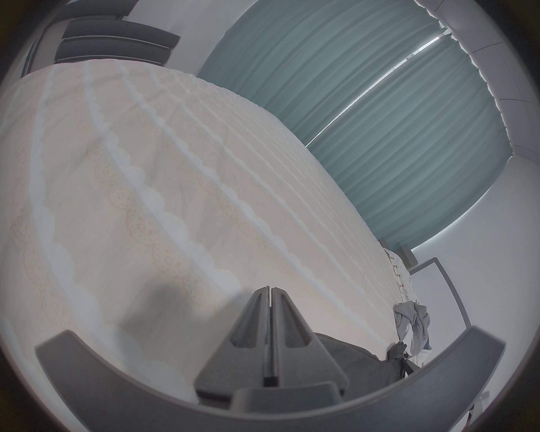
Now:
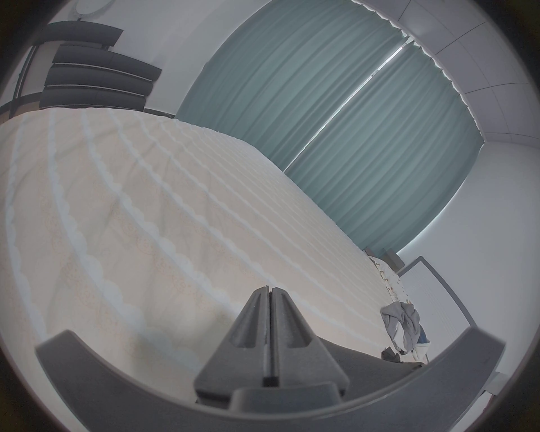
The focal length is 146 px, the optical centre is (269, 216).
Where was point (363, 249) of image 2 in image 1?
[379, 239]
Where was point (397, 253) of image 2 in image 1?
[412, 250]
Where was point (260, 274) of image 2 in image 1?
[283, 253]
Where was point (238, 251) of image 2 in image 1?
[257, 220]
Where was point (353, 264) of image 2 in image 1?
[372, 254]
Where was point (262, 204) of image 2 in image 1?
[286, 172]
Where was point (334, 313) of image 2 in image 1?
[357, 309]
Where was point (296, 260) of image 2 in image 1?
[323, 241]
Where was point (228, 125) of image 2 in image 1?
[249, 95]
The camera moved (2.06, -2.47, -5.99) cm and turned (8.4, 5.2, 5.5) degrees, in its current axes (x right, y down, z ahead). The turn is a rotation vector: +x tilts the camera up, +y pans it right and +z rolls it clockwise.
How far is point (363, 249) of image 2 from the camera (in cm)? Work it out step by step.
Match in image 1: (379, 239)
Lens distortion: too large to triangulate
Depth by eye ≈ 157.3 cm
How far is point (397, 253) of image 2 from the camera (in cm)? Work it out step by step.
Match in image 1: (412, 250)
Lens distortion: too large to triangulate
Depth by eye ≈ 143.5 cm
